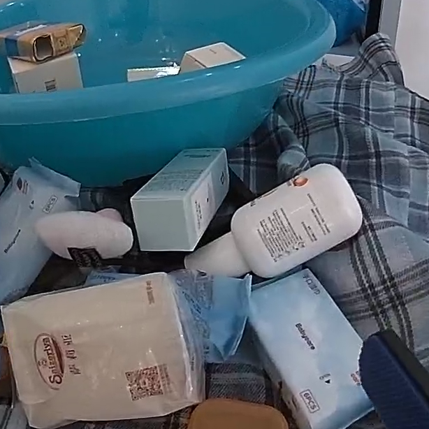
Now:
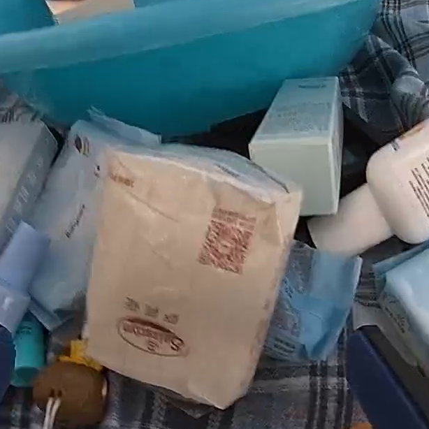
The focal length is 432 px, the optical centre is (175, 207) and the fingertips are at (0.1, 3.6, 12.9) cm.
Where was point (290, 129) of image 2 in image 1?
[163, 189]
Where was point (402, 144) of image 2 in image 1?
[258, 202]
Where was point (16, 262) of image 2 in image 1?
out of view
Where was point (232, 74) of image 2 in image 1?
[145, 142]
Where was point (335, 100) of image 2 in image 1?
[213, 167]
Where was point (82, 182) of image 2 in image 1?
[20, 213]
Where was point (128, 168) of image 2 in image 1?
[54, 207]
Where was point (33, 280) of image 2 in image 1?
out of view
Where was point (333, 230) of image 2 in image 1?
[200, 264]
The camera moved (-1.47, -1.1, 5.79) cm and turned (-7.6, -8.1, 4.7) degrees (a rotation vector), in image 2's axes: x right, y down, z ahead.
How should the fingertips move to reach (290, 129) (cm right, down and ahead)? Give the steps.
Match in image 1: (163, 189)
Lens distortion: too large to triangulate
Estimated depth ~ 14.2 cm
Right of the camera ~ 3.9 cm
Down from the camera ~ -2.7 cm
From the fingertips = (right, down, depth) - fingertips = (3.9, -2.7, 14.2) - (0.1, 3.6, 12.9) = (3.8, -6.3, 1.3) cm
Would the fingertips close on that exact spot? no
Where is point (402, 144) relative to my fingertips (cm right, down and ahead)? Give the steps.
Match in image 1: (258, 202)
Lens distortion: too large to triangulate
Estimated depth ~ 13.8 cm
Right of the camera ~ 8.1 cm
Down from the camera ~ -2.3 cm
From the fingertips = (right, down, depth) - fingertips = (8.1, -2.3, 13.8) - (0.1, 3.6, 12.9) = (8.0, -5.9, 0.9) cm
Would the fingertips close on that exact spot? no
